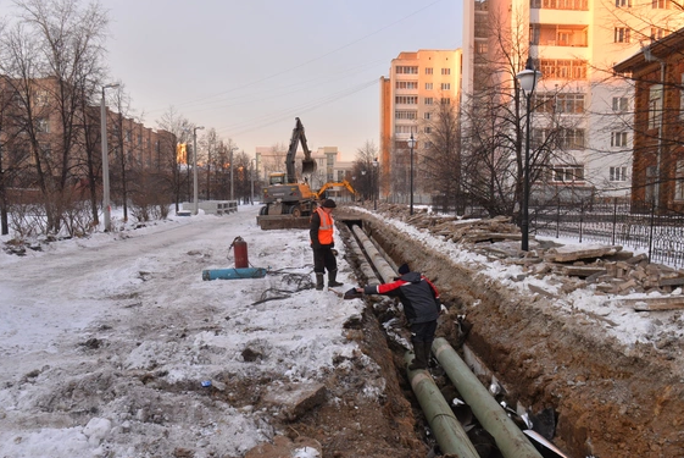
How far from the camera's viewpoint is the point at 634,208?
12.2 meters

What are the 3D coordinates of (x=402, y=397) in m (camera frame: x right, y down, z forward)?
(0.67, 1.87, 5.17)

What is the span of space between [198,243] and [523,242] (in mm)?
11006

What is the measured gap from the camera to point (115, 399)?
3.94 metres

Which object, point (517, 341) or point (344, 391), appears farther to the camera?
point (517, 341)

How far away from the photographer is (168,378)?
15.1 feet

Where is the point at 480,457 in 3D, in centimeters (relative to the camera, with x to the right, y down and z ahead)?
(139, 228, 468)

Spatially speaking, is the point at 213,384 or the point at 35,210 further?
the point at 35,210

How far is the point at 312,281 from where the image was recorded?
30.6 ft

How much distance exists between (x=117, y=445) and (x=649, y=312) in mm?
5812

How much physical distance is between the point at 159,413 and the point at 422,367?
3.43m

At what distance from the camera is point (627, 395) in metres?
4.68

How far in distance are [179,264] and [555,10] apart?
4003 cm

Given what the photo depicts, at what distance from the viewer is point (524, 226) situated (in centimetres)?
1029

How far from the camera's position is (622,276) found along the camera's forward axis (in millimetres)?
7087

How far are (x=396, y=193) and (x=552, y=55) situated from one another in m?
25.3

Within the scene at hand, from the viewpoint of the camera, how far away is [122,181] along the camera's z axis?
27.2 m

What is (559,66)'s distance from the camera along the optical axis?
37.2 meters

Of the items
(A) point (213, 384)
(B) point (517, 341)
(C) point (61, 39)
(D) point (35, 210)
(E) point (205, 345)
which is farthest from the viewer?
(C) point (61, 39)

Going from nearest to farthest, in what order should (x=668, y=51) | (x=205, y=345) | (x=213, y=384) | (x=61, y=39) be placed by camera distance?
1. (x=213, y=384)
2. (x=205, y=345)
3. (x=668, y=51)
4. (x=61, y=39)

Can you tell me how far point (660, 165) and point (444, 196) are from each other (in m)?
17.0

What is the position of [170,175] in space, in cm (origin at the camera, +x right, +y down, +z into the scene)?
(-1613, -501, 4349)

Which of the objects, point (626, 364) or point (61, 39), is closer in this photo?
point (626, 364)
